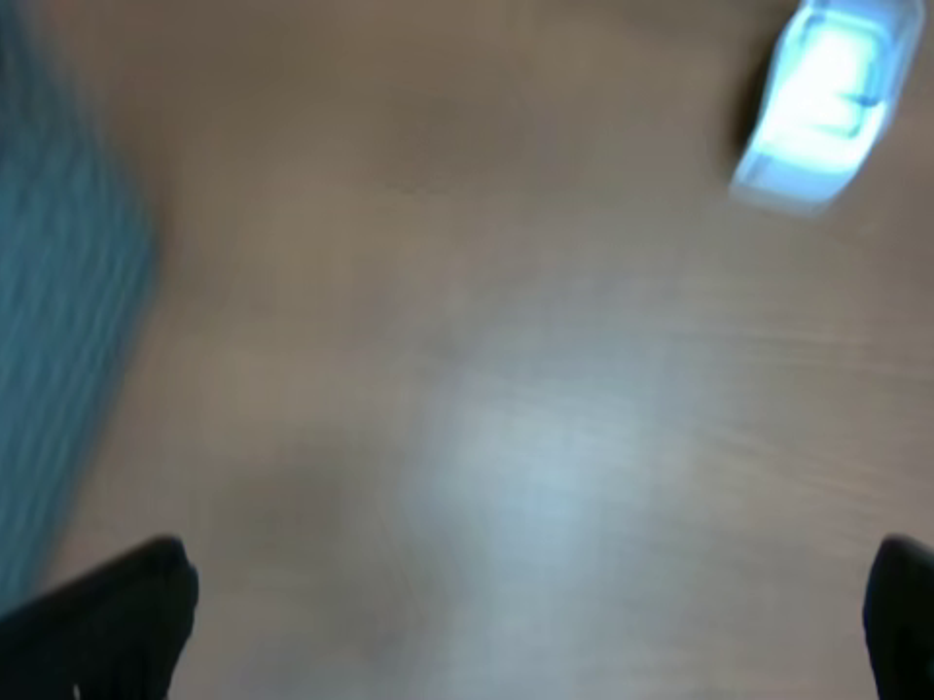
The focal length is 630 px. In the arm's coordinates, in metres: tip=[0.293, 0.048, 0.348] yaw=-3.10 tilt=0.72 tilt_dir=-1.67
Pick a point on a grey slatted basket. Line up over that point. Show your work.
Grey slatted basket: pixel (12, 224)
Going straight down, the gripper lands at: (432, 531)
Gap right in the picture: about -0.191 m
Gap up in the picture: about 0.128 m
Picture right, in the arm's axes = (cos(yaw), sin(yaw)) = (cos(-3.10), sin(-3.10)) = (-0.999, -0.042)
Picture up, in the arm's axes = (-sin(yaw), cos(yaw)) = (0.042, -0.999)
Move = gap right * picture right + gap up * picture up = -0.191 * (-0.999, -0.042) + 0.128 * (0.042, -0.999) = (0.196, -0.120) m
Goal = tip + move = (0.293, 0.048) + (0.196, -0.120) = (0.489, -0.072) m
Distance to move = sqrt(0.196^2 + (-0.120)^2) = 0.230 m
Lined up before the move (within 0.02 m)? 0.230 >= 0.02, so no
